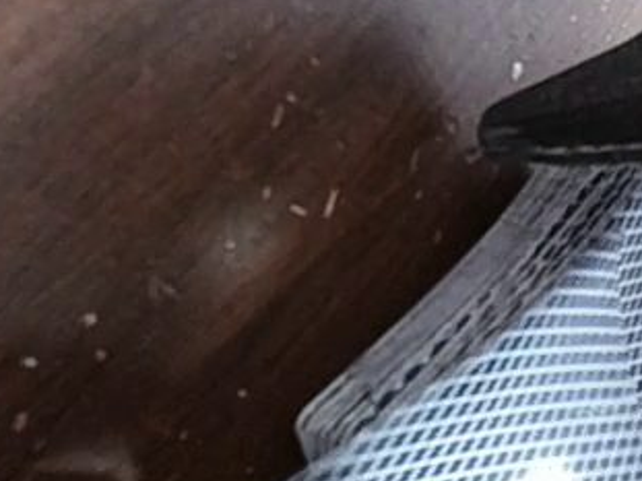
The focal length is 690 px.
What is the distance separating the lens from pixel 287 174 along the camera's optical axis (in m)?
0.10

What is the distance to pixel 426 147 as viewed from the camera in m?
0.12

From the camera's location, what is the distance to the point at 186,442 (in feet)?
0.31

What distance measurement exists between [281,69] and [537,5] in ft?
0.25

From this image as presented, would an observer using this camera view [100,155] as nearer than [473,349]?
Yes

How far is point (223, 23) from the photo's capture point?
9.3cm

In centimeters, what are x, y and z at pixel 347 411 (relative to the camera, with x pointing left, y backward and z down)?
(-0.4, -10.5, 2.6)

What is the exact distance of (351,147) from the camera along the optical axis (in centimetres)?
11.0

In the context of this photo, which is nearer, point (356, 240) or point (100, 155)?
point (100, 155)

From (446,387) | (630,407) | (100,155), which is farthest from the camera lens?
(630,407)

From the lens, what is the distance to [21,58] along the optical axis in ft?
0.24

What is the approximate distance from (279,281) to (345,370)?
0.02 meters

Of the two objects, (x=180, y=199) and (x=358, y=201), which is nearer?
(x=180, y=199)

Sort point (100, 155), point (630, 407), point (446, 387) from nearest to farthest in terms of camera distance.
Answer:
point (100, 155), point (446, 387), point (630, 407)

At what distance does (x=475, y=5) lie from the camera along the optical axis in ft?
0.42

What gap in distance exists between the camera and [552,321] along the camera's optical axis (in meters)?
0.11

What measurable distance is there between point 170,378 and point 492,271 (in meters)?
0.06

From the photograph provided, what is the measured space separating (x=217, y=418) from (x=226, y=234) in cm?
2.7

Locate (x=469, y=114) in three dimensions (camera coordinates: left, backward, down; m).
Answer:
(-0.029, -0.130, -0.024)

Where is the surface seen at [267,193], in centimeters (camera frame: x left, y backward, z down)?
(0.8, -10.0, -0.7)

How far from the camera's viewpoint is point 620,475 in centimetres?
12.1

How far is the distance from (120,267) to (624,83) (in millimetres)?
78

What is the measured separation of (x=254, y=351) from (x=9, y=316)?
0.121ft
